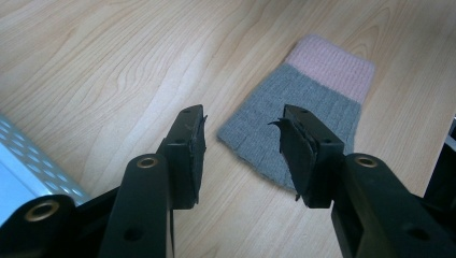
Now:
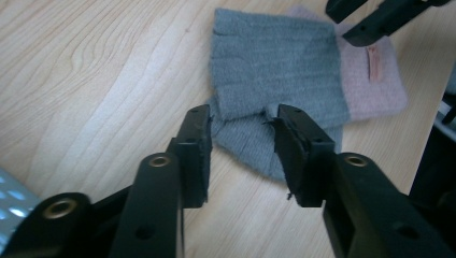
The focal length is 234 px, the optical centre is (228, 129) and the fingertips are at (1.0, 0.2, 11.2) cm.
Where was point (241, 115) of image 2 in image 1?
[260, 130]
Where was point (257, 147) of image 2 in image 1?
[274, 160]
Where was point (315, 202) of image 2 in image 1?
[324, 203]
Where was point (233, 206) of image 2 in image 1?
[251, 212]
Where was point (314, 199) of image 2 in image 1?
[323, 200]
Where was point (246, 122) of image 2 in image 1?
[264, 136]
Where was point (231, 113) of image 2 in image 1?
[251, 129]
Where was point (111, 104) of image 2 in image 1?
[148, 119]
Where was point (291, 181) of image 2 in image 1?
[299, 182]
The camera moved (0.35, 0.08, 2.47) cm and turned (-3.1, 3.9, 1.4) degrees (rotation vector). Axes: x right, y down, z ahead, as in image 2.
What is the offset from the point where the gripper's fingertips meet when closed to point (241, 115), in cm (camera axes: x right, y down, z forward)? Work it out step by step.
Match in image 1: (260, 130)
Lens distortion: small
With the camera's turn undone = (260, 130) rotated by (3.1, -3.9, -1.4) degrees = (244, 117)
Shift in x = 244 - 241 = 3 px, too small to triangulate
Depth by eye ≈ 17.4 cm
Right of the camera = (x - centre x) * depth / focal length = (241 - 228) * 17.4 / 234 = 1.0 cm
Down from the camera = (y - centre y) * depth / focal length = (115 - 129) * 17.4 / 234 = -1.0 cm
From the fingertips = (right, down, depth) - fingertips = (1.0, -1.0, 17.4) - (1.0, 0.2, 11.2) = (0.0, -1.2, 6.2) cm
If I closed now, would that point be between the fingertips? no
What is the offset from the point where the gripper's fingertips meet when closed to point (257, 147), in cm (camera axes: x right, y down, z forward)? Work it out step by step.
Match in image 1: (274, 160)
Lens distortion: small
With the camera's turn undone = (274, 160) rotated by (3.1, -3.9, -1.4) degrees = (258, 146)
Shift in x = 258 - 257 = 1 px, too small to triangulate
Depth by eye ≈ 17.3 cm
Right of the camera = (x - centre x) * depth / focal length = (257 - 228) * 17.3 / 234 = 2.1 cm
Down from the camera = (y - centre y) * depth / focal length = (147 - 129) * 17.3 / 234 = 1.3 cm
From the fingertips = (right, down, depth) - fingertips = (2.1, 1.3, 17.3) - (1.0, 0.2, 11.2) = (1.1, 1.1, 6.1) cm
If I closed now, would that point be between the fingertips? no
